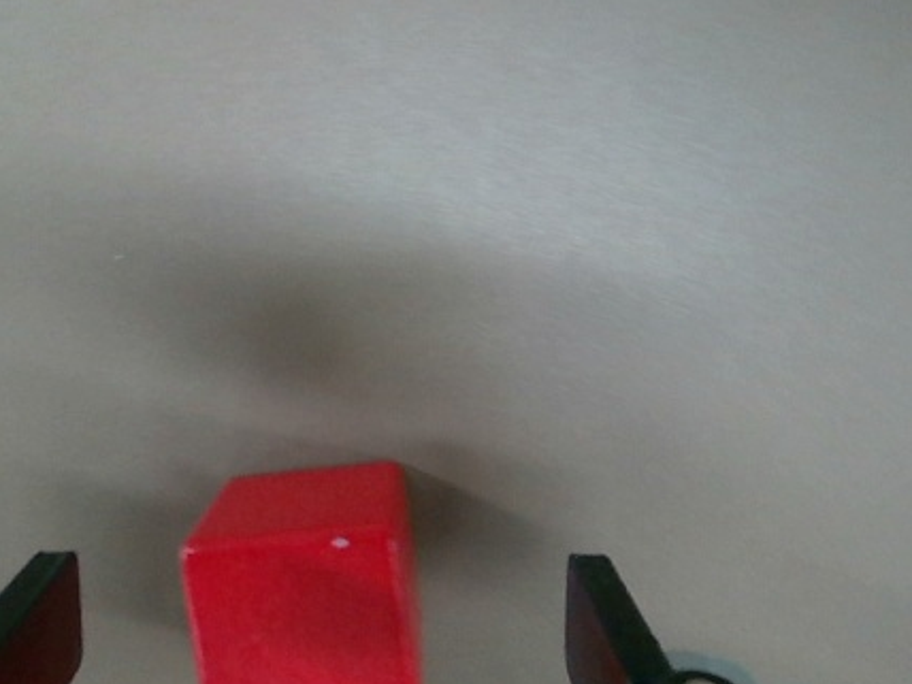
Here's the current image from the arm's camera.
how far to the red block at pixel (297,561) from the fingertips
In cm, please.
2.2
